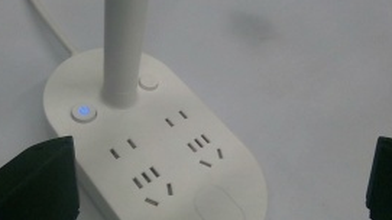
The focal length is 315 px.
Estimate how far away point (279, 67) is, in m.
0.327
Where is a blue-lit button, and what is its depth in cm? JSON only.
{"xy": [81, 112], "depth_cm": 20.2}
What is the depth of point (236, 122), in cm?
27.2
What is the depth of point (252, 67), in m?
0.317
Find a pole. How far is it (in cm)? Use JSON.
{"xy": [123, 25], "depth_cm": 16.1}
